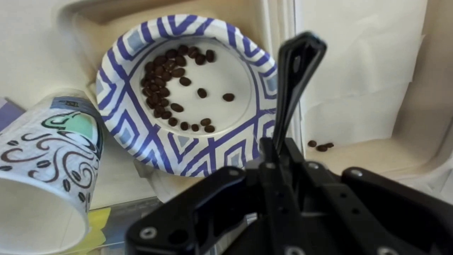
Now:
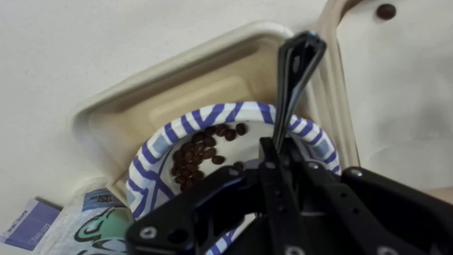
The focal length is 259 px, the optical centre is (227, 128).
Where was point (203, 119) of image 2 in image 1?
[176, 25]
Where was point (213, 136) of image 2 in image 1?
[184, 56]
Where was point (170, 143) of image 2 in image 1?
[144, 41]
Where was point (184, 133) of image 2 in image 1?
[158, 35]
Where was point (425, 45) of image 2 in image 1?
[367, 10]
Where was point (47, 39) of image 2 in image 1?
out of view
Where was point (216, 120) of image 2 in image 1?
[187, 29]
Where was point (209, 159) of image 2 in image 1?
[177, 78]
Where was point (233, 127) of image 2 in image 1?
[204, 53]
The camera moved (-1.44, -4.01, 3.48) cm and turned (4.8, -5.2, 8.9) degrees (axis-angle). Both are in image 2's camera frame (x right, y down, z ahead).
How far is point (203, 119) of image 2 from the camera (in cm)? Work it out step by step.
Same point in image 1: (176, 25)
Lens distortion: small
With the camera's turn undone = (176, 25) rotated by (-4.8, 5.2, -8.9) degrees = (188, 58)
Disparity in y = 58 - 119 = -61 px
Pixels from centre = 58 - 128 = -70 px
Depth = (focal length * move down - pixels from centre * move ahead) / disparity = (259 * (-4.01) - (-70) * 3.48) / (-61) = (-1038.59 - (-243.6)) / (-61) = -794.99 / (-61) = 13.0 cm
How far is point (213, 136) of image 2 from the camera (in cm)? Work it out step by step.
Same point in image 1: (184, 56)
Lens distortion: small
With the camera's turn undone = (184, 56) rotated by (-4.8, 5.2, -8.9) degrees = (200, 85)
Disparity in y = 85 - 136 = -51 px
Pixels from centre = 85 - 128 = -43 px
Depth = (focal length * move down - pixels from centre * move ahead) / disparity = (259 * (-4.01) - (-43) * 3.48) / (-51) = (-1038.59 - (-149.64)) / (-51) = -888.95 / (-51) = 17.4 cm
